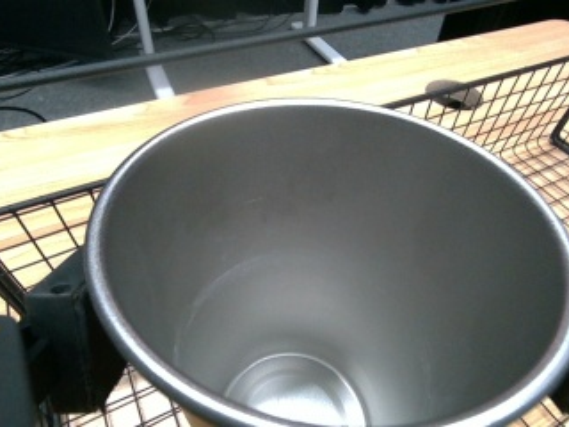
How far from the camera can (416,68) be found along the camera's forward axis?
36.5 cm

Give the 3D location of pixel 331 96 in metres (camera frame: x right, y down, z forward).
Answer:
(0.039, -0.098, 0.326)

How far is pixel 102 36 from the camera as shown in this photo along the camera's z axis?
1297mm

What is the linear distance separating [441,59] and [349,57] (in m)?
1.372

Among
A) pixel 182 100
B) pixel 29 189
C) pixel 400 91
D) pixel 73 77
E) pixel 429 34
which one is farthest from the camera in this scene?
pixel 429 34

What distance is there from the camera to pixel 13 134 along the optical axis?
0.895ft

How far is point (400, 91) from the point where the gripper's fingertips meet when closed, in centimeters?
26.7

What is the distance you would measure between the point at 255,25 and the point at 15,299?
195.9 cm

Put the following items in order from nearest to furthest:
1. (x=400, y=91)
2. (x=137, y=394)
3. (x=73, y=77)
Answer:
1. (x=73, y=77)
2. (x=137, y=394)
3. (x=400, y=91)

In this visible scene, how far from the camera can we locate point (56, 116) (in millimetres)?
1320

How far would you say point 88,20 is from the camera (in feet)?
4.161

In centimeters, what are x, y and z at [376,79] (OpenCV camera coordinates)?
(8.2, -12.1, 34.8)

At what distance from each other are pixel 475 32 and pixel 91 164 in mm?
1274

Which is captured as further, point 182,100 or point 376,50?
point 376,50

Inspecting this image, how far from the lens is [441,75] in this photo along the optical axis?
0.359m

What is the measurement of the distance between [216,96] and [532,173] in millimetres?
244

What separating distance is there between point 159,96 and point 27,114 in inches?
17.92

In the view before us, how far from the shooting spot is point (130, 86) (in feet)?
4.834

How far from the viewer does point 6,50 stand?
158.4 cm

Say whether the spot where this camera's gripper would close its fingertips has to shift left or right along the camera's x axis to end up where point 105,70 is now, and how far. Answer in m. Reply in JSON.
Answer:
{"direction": "left", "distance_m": 0.061}

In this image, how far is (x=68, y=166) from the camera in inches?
9.97

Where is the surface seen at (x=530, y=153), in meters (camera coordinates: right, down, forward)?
(0.181, -0.044, 0.287)

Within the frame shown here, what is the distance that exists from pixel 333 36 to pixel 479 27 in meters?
0.768

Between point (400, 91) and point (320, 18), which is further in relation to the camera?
point (320, 18)

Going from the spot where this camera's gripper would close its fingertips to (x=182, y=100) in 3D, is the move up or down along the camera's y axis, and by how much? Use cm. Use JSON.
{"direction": "up", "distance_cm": 9.9}

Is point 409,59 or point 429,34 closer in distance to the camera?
point 409,59

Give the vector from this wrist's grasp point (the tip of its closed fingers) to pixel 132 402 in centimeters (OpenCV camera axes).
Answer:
(-7.1, 7.3, 4.7)
